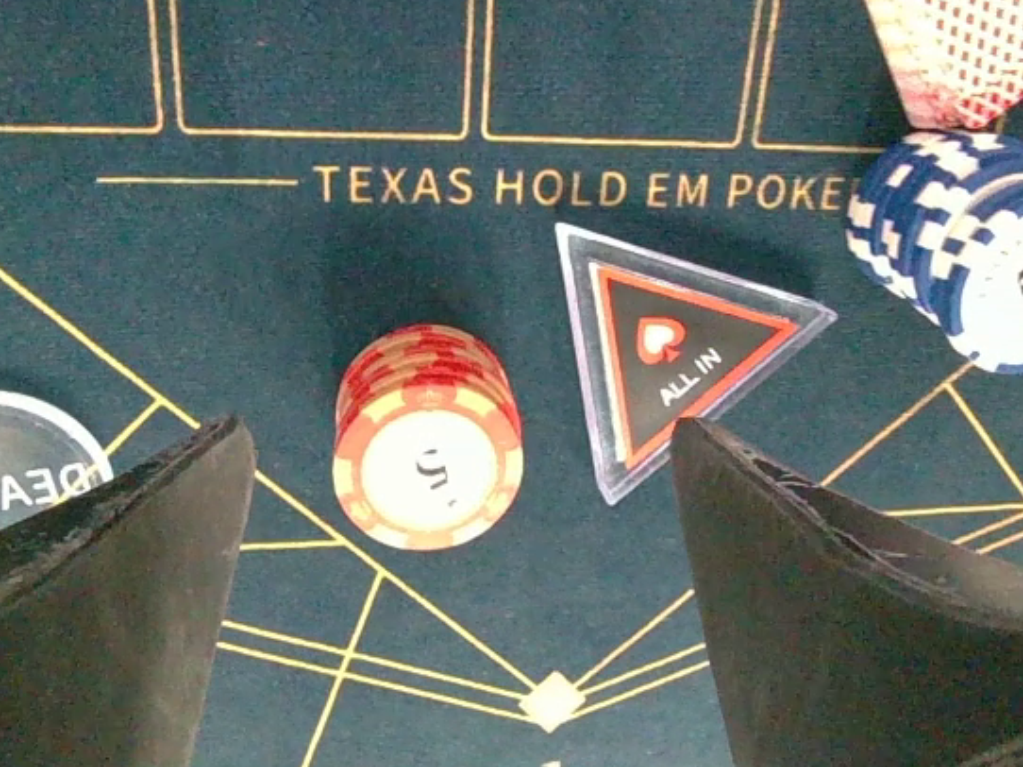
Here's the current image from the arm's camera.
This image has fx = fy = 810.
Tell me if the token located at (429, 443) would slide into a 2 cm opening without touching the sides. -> No.
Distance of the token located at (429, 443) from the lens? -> I'd estimate 16.8 cm.
